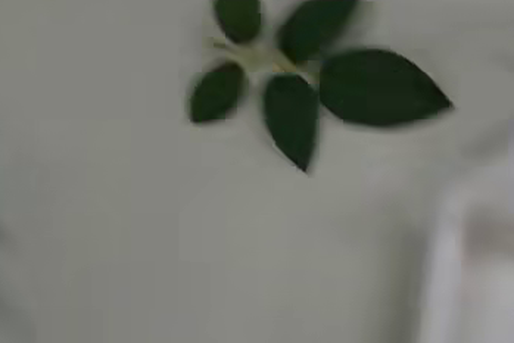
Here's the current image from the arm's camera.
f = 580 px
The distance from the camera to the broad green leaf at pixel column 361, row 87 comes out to 31.9 cm.
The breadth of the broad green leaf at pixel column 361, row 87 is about 4.1 cm.
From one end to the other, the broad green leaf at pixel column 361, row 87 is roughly 6.5 cm.
